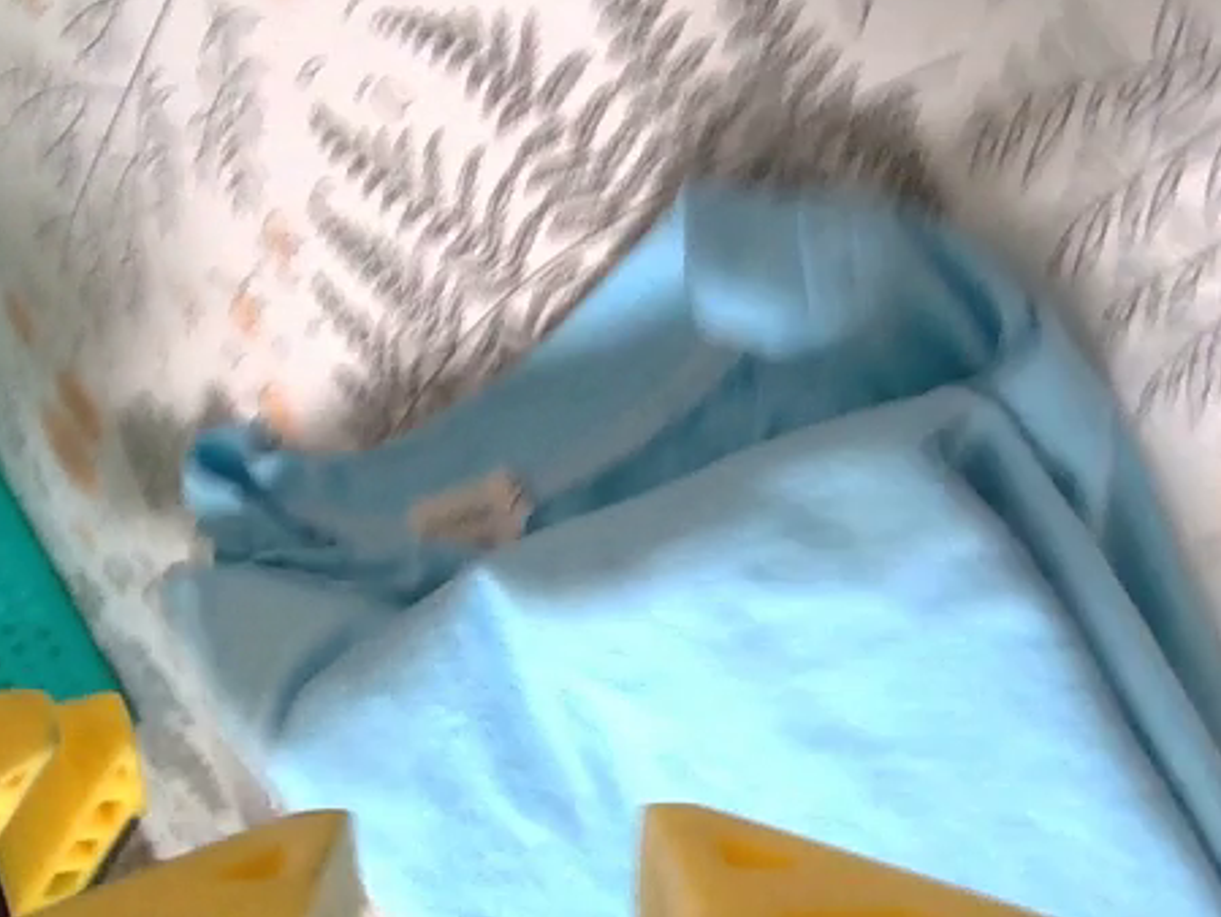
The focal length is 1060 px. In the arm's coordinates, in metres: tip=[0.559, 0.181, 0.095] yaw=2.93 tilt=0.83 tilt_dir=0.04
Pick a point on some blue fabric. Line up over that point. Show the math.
Blue fabric: at (842, 584)
Going straight down, the gripper lands at: (828, 566)
Offset right in the image ≈ 0.002 m
Offset up in the image ≈ -0.003 m
Image right, in the arm's axes = (cos(yaw), sin(yaw)) = (cos(2.93), sin(2.93)) = (-0.978, 0.210)
Image up, in the arm's axes = (-sin(yaw), cos(yaw)) = (-0.210, -0.978)
Move = offset right * image right + offset up * image up = 0.002 * (-0.978, 0.210) + (-0.003) * (-0.210, -0.978) = (-0.001, 0.003) m
Goal = tip + move = (0.559, 0.181) + (-0.001, 0.003) = (0.558, 0.184) m
Length of the move = sqrt((-0.001)^2 + 0.003^2) = 0.003 m
Lined up before the move (within 0.02 m)? 0.003 < 0.02, so yes
